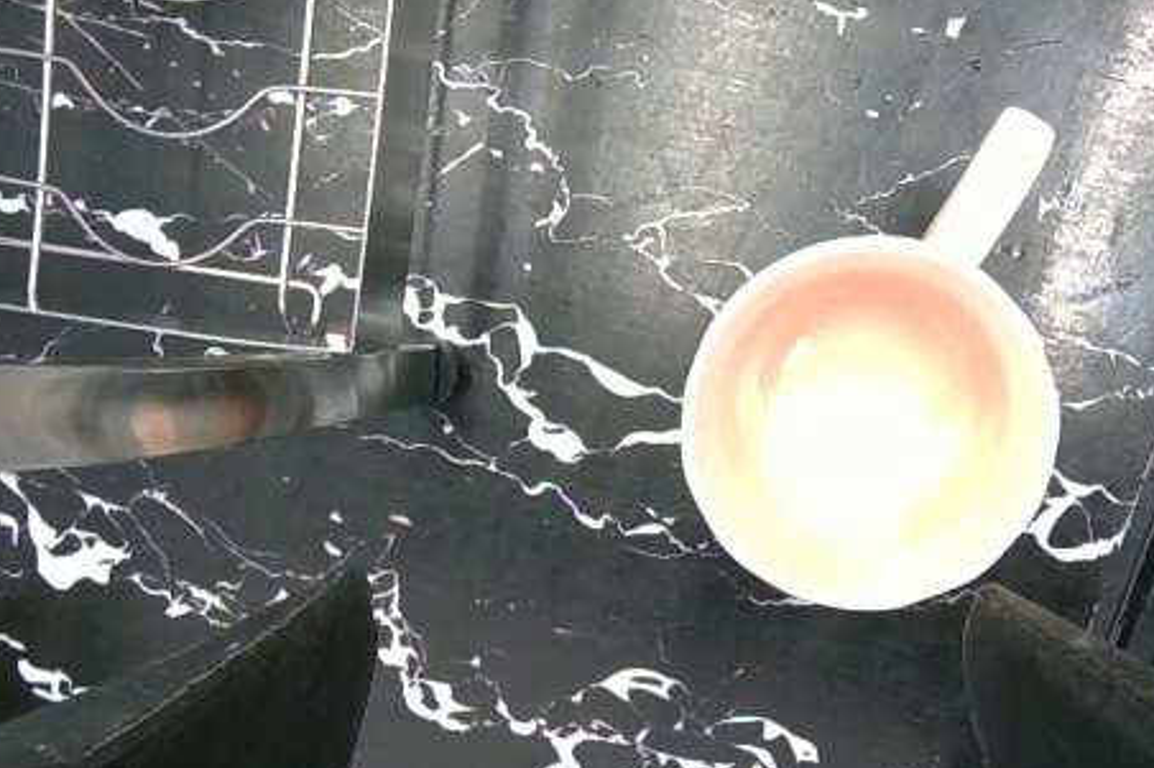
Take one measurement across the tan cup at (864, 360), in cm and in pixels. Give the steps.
Physical size ≈ 8.0 cm
Endpoints: (693, 364), (1046, 357)
Apparent size = √((1046 − 693)² + (364 − 357)²) = 353 px
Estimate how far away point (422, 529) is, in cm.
34.9
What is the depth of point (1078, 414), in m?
0.31
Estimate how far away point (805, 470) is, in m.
0.33
